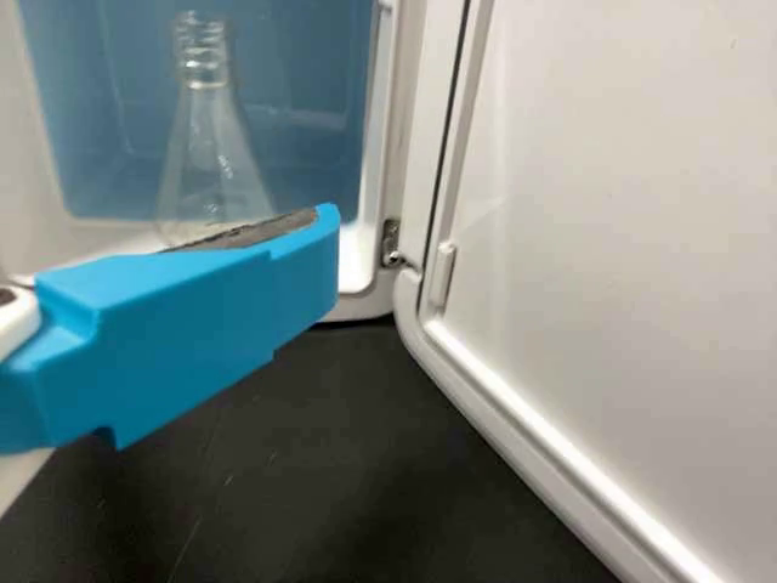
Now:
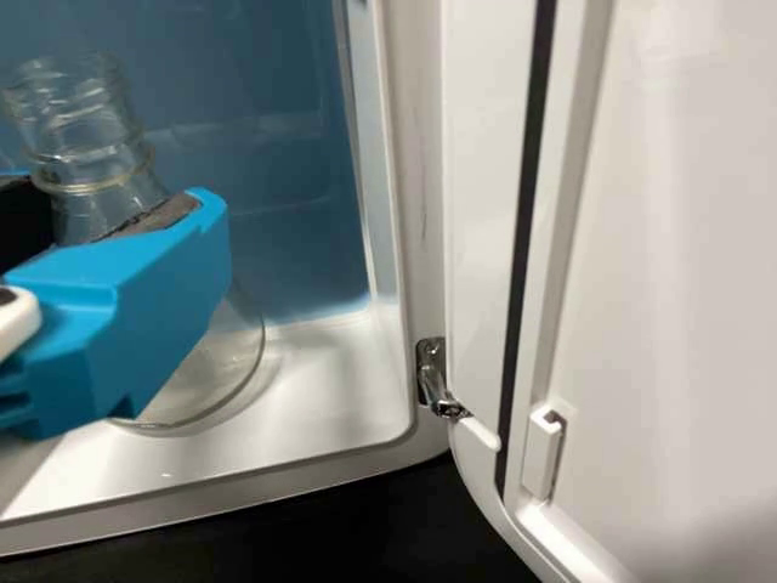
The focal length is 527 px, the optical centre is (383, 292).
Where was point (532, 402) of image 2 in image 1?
[440, 239]
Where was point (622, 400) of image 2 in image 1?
[478, 228]
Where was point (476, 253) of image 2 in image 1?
[424, 156]
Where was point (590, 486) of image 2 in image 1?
[462, 291]
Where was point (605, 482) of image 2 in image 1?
[468, 284]
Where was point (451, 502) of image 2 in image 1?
[388, 340]
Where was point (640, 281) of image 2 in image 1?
[488, 159]
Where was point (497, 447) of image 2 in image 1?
[419, 280]
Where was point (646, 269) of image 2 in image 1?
[490, 152]
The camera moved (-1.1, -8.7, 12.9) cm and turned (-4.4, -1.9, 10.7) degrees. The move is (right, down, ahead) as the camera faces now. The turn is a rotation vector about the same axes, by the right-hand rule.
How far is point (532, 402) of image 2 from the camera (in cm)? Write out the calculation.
Same point in image 1: (440, 239)
Lens distortion: small
Corrected for the turn = (440, 239) rotated by (4.4, 1.9, -10.7) degrees = (444, 186)
Parallax in y = 186 − 402 = -216 px
Pixels from centre = 186 − 292 = -106 px
Depth = (focal length × move down − pixels from centre × move ahead) / parallax = (527 × (-8.7) − (-106) × 12.9) / (-216) = (-4584.9 − (-1367.4)) / (-216) = -3217.5 / (-216) = 14.9 cm
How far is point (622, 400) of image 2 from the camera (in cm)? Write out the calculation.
Same point in image 1: (478, 228)
Lens distortion: small
Corrected for the turn = (478, 228) rotated by (4.4, 1.9, -10.7) degrees = (480, 168)
Parallax in y = 168 − 400 = -232 px
Pixels from centre = 168 − 292 = -124 px
Depth = (focal length × move down − pixels from centre × move ahead) / parallax = (527 × (-8.7) − (-124) × 12.9) / (-232) = (-4584.9 − (-1599.6)) / (-232) = -2985.3 / (-232) = 12.9 cm
